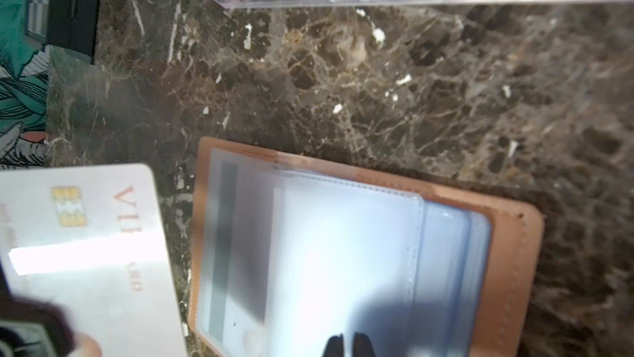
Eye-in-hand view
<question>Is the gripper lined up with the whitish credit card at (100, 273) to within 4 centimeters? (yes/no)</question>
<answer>no</answer>
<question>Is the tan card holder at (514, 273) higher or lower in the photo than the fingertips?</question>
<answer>The tan card holder at (514, 273) is higher in the photo.</answer>
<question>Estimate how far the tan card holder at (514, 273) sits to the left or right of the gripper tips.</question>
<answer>That's 4 centimeters to the right.</answer>
